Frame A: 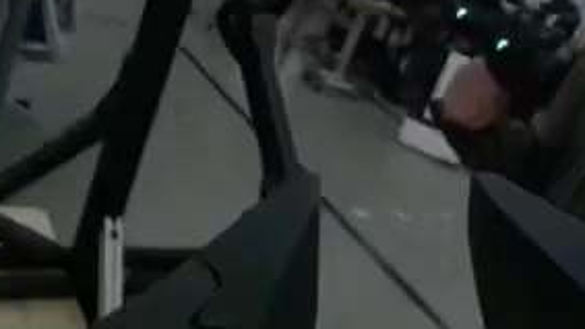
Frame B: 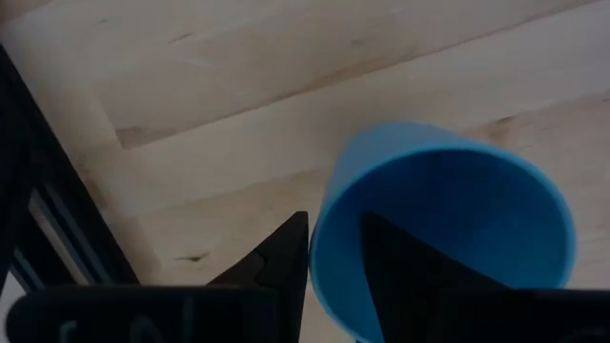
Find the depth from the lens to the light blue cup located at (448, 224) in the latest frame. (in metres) Approximately 0.15 metres.
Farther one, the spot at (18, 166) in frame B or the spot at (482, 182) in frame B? the spot at (18, 166) in frame B
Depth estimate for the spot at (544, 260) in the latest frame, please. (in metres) Close to 0.10 metres.
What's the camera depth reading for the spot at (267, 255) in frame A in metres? Somewhere near 0.08 metres.
